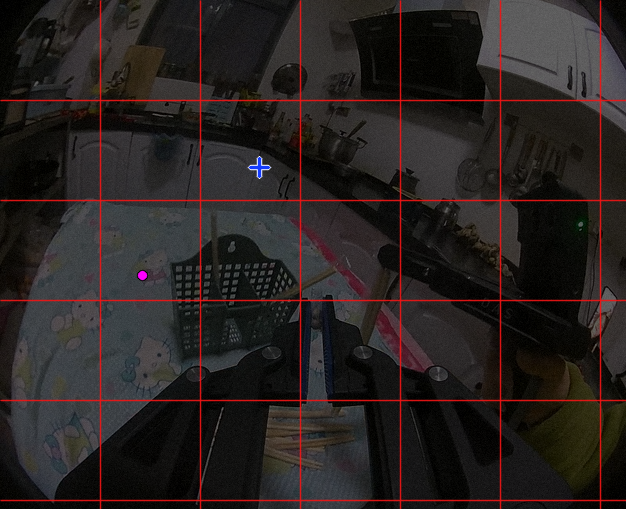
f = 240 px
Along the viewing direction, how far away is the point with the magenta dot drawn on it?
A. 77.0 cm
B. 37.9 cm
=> B
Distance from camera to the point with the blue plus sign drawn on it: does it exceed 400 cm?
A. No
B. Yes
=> A
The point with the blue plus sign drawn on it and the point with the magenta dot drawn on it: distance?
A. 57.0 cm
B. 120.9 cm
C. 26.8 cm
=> B
